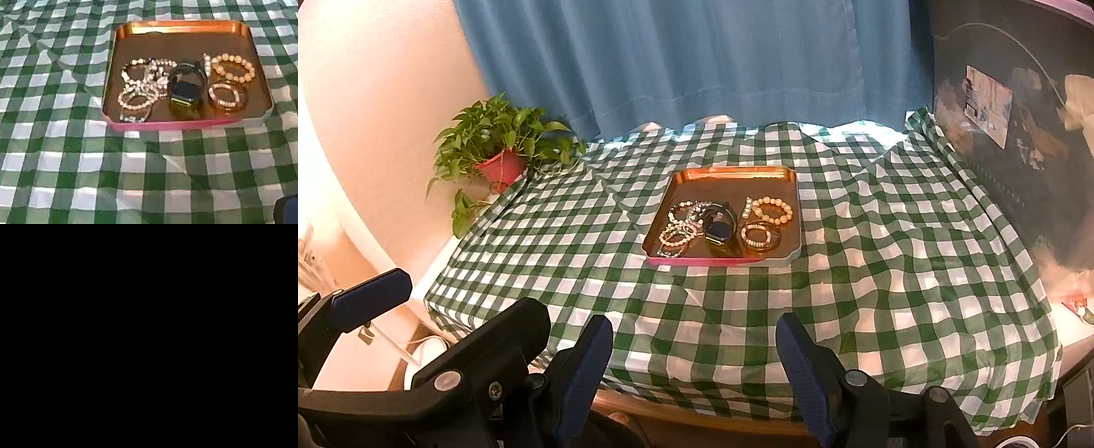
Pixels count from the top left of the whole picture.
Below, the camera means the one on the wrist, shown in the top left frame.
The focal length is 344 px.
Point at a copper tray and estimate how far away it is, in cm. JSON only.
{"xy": [182, 30], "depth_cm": 64.2}
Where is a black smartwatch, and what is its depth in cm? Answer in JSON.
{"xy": [186, 90], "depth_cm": 51.0}
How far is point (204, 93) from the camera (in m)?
0.522
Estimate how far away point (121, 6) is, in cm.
72.3
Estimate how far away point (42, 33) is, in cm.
68.3
